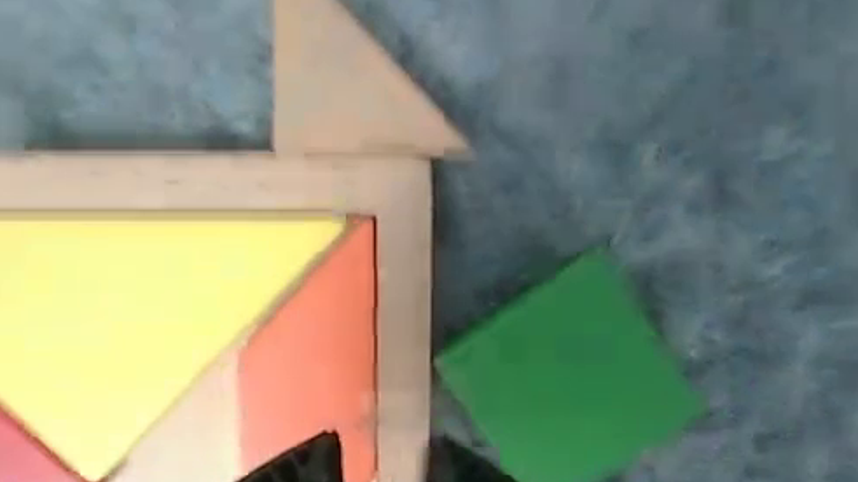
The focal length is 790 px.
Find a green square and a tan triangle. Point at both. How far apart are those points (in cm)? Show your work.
Green square: at (565, 374), depth ≈ 14.3 cm
Tan triangle: at (338, 89), depth ≈ 14.2 cm
Difference across the image ≈ 6.5 cm
Depth difference = 14.3 − 14.2 = 0.1 cm
Distance = √(difference across the image² + depth difference²) = √(6.5² + 0.1²) = 6.5 cm
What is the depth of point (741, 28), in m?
0.138
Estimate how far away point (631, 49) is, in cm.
13.9
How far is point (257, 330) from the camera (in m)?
0.146
